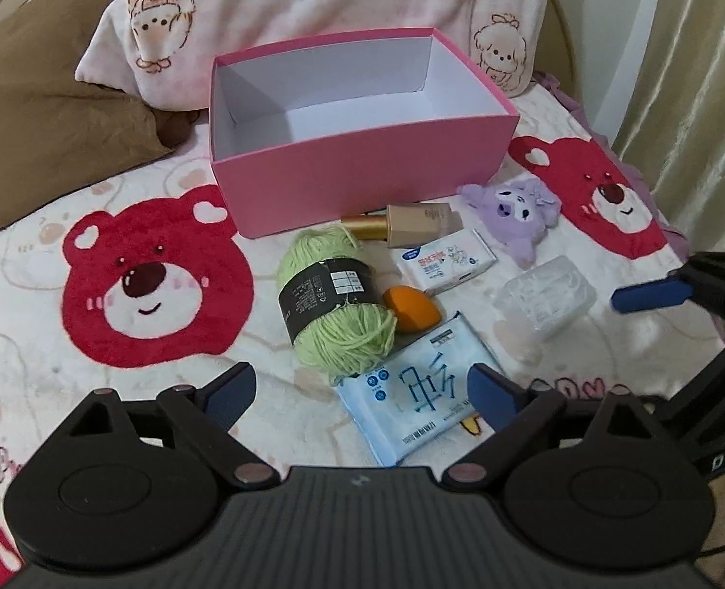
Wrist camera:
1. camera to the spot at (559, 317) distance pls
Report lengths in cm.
29.8 centimetres
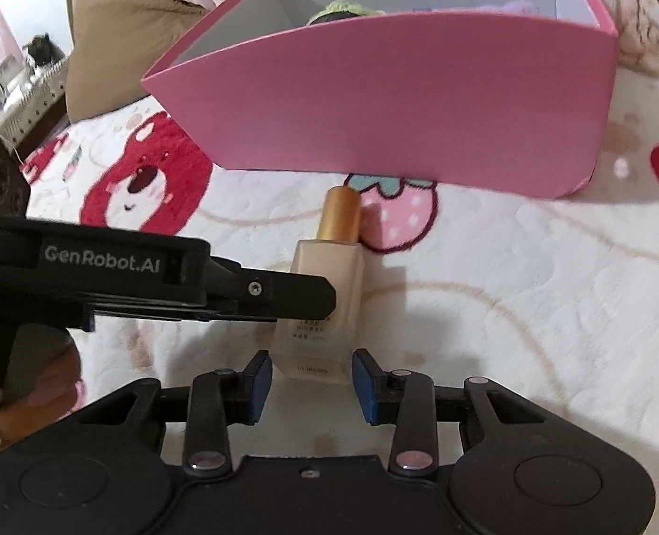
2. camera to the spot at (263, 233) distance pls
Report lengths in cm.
23.3 centimetres
